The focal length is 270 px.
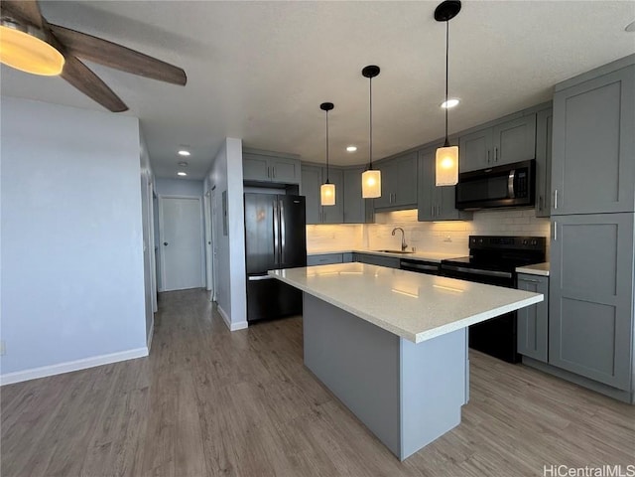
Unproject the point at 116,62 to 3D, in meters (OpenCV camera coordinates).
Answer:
(-0.99, -0.87, 1.33)

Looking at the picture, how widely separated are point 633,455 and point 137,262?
13.1 ft

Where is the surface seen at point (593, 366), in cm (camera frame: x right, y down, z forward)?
(214, 99, 210)

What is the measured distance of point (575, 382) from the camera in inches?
88.2

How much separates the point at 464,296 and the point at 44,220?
11.4 feet

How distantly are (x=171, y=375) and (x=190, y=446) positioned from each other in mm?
1000

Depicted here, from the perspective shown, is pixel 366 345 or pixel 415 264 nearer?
pixel 366 345

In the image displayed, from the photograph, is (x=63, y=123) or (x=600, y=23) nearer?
(x=600, y=23)

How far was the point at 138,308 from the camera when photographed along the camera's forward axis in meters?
2.83

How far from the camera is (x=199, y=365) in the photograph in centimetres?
264

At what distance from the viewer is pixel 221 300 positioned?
4254 millimetres

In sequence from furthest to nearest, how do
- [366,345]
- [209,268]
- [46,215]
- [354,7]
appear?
1. [209,268]
2. [46,215]
3. [366,345]
4. [354,7]

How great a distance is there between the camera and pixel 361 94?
2.34 meters

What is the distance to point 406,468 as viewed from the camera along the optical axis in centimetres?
146

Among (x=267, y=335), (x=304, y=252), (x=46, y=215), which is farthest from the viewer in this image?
(x=304, y=252)

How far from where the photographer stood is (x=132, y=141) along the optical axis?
9.02 feet

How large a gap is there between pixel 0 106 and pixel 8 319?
1.83 meters

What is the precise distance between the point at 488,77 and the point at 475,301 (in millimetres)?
1792

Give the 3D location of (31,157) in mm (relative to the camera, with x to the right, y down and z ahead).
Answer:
(-2536, -716, 2400)

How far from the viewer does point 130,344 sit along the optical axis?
9.17 feet

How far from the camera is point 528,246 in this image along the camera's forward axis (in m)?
2.94

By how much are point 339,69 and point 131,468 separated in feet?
9.16

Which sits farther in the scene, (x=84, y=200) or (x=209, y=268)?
(x=209, y=268)
